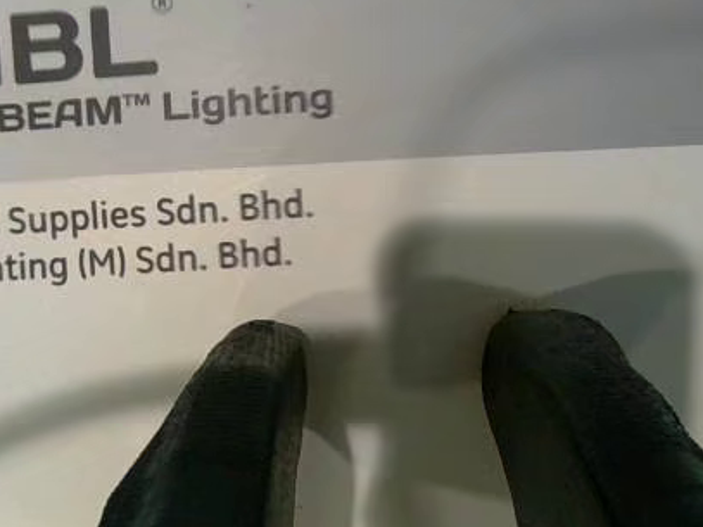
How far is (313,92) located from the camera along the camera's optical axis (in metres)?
0.102

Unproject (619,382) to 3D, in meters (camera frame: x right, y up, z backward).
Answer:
(0.029, -0.013, -0.074)

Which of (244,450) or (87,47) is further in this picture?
(87,47)

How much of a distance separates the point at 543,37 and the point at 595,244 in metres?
0.031

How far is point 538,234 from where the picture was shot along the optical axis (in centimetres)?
10.5

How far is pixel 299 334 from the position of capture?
0.326 feet

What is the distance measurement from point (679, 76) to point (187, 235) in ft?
0.249

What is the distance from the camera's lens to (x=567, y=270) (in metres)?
0.105

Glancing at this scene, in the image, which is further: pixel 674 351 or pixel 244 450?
pixel 674 351

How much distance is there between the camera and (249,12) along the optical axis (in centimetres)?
10.1

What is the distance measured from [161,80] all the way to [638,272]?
7.6 cm

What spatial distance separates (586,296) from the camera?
0.345ft

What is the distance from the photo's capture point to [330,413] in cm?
10.6

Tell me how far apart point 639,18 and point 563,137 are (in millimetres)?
20

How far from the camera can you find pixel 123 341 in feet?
0.346

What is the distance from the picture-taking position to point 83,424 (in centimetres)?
10.6

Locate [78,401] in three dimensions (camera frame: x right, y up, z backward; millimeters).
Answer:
(-42, -21, -106)

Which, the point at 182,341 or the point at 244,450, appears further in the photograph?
the point at 182,341

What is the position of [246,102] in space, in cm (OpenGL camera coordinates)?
(-1.5, 2.3, -10.2)

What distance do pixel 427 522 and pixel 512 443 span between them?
2.8cm
